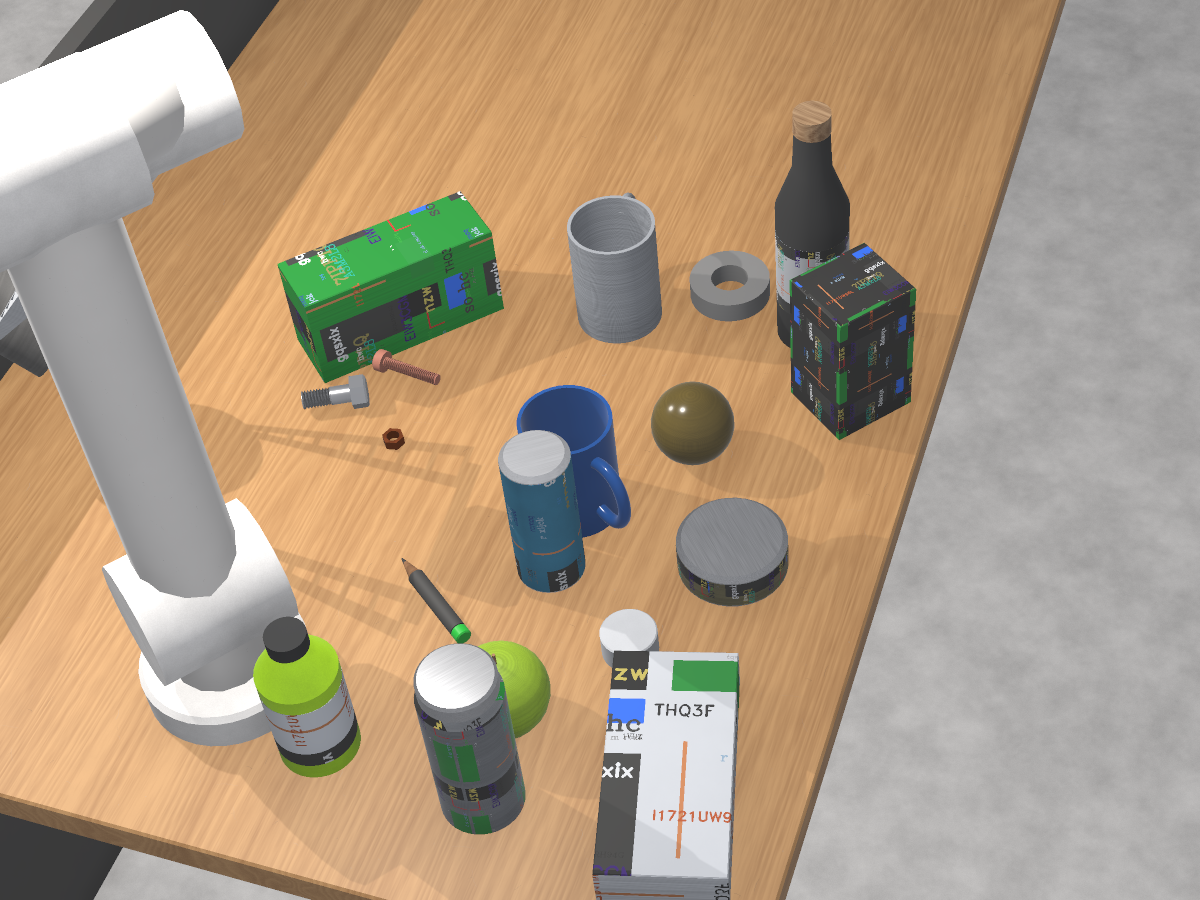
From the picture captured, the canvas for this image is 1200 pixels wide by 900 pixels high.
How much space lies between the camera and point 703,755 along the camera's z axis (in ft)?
4.508

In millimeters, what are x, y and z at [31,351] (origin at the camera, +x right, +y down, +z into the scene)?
(-451, -78, 1580)

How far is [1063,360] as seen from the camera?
248.3cm

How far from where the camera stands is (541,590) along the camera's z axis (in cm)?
152.1

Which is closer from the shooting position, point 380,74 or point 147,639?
point 147,639

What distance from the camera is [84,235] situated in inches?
45.72

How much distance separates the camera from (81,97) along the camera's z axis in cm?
112.6

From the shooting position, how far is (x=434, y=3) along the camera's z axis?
6.763ft

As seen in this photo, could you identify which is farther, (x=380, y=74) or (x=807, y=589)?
(x=380, y=74)

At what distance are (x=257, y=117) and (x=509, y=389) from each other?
471 millimetres

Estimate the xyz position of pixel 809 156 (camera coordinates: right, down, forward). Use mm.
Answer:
(162, -227, 1539)

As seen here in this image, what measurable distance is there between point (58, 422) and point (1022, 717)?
1.061m

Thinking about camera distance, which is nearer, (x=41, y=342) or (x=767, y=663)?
(x=41, y=342)

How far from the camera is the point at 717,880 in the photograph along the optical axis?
51.62 inches

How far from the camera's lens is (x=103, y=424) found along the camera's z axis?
1.254 metres

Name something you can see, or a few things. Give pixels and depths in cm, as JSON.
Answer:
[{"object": "bolt", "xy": [392, 364], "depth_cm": 169.1}, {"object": "cylinder", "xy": [628, 633], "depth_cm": 146.6}]

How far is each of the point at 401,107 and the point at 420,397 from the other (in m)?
0.398

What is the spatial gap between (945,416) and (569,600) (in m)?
1.030
